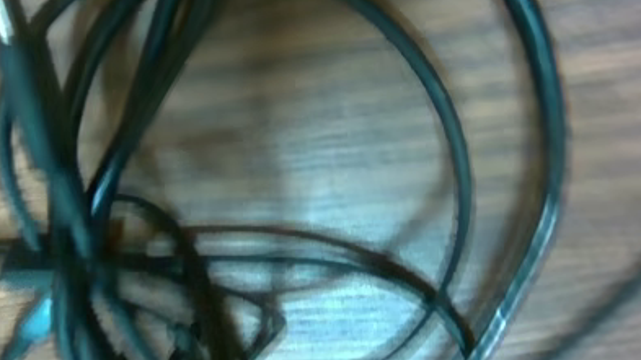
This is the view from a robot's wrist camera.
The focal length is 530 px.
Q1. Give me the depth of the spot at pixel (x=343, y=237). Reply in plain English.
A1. The distance between the lens and the spot at pixel (x=343, y=237) is 134mm.

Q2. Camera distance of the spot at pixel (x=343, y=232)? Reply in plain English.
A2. In this image, the depth of the spot at pixel (x=343, y=232) is roughly 134mm.

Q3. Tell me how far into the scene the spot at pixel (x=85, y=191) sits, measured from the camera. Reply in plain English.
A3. In camera coordinates, the spot at pixel (x=85, y=191) has a depth of 123mm.

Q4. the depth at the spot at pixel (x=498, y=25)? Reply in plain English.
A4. The depth of the spot at pixel (x=498, y=25) is 112mm.

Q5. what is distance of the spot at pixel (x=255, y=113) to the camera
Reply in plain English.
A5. The depth at the spot at pixel (x=255, y=113) is 119mm.

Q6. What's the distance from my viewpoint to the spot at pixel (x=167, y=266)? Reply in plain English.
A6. The distance between the lens and the spot at pixel (x=167, y=266) is 135mm.

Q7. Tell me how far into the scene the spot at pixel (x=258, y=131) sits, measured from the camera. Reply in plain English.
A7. The camera sees the spot at pixel (x=258, y=131) at a depth of 121mm.

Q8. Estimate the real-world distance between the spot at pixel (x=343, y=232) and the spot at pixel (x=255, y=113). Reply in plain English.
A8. Measured in 3D, the distance from the spot at pixel (x=343, y=232) to the spot at pixel (x=255, y=113) is 38mm.

